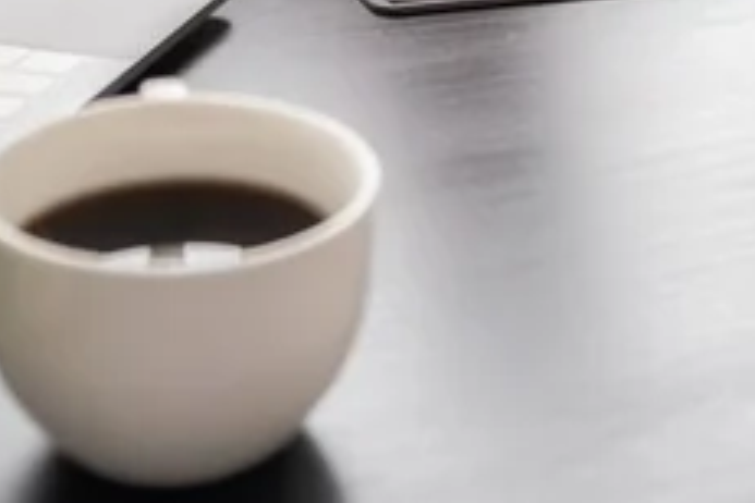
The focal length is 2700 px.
1. What does the white coffee mug measure across?
For the white coffee mug, the width is 96 mm.
2. Looking at this photo, what's the depth of the white coffee mug?
Looking through the camera, the white coffee mug is about 650 mm away.
